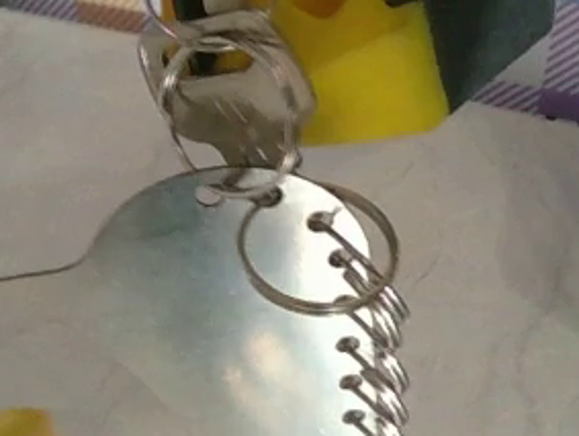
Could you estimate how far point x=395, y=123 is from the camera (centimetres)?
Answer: 12.4 cm
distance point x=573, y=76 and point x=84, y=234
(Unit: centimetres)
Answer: 46.6 cm
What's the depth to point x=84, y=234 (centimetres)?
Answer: 55.9 cm
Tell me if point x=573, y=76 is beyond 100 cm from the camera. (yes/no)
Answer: no
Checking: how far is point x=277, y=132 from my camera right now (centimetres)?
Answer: 11.6 cm
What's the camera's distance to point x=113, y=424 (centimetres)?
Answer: 43.5 cm
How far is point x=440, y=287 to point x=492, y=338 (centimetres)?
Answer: 5.0 cm
